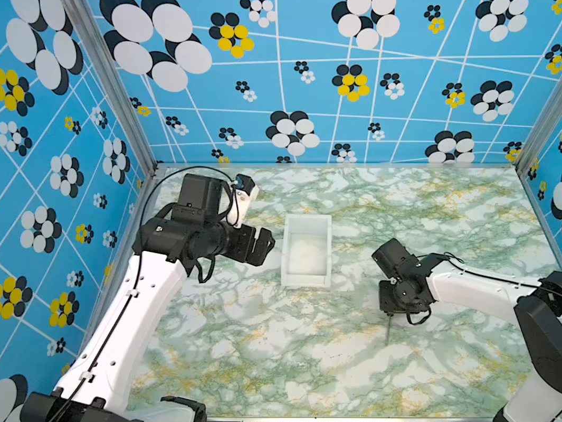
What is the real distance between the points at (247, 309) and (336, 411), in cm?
30.1
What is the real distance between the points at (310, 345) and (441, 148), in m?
0.728
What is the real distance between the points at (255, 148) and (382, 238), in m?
0.483
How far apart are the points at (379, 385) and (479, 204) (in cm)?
59.9
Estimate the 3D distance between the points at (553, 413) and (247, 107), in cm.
95.0
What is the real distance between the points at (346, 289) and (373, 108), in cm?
51.5
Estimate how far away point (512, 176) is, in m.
1.198
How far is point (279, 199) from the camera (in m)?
1.143
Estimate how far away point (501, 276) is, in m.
0.563
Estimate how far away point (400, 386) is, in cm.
81.8
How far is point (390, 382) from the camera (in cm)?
82.4
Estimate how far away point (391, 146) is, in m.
1.221
